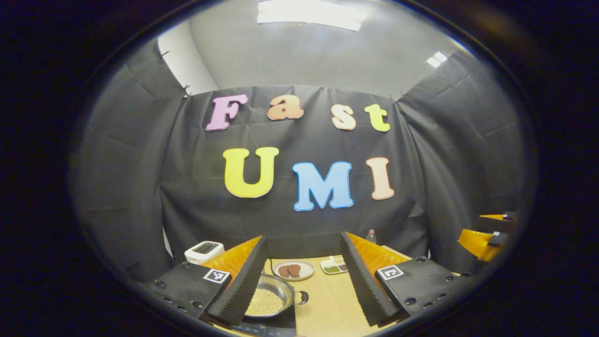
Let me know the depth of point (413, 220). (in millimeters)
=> ~769 millimeters.
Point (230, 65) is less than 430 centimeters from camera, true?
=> Yes.
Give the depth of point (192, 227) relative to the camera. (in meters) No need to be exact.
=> ~0.73 meters.
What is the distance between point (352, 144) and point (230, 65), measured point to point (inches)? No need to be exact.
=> ~101 inches.
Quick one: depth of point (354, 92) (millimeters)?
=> ~1136 millimeters.
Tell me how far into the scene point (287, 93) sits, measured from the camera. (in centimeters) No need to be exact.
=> ~107 centimeters.
